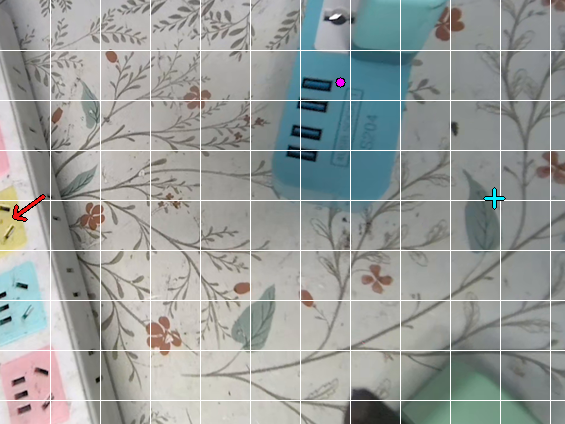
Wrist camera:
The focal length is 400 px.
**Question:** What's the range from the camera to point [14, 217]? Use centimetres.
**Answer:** ~18.7 cm

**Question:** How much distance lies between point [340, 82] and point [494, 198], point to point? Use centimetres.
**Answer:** ~8.5 cm

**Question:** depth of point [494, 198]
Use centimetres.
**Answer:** ~22.2 cm

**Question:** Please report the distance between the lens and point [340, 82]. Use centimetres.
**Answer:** ~19.6 cm

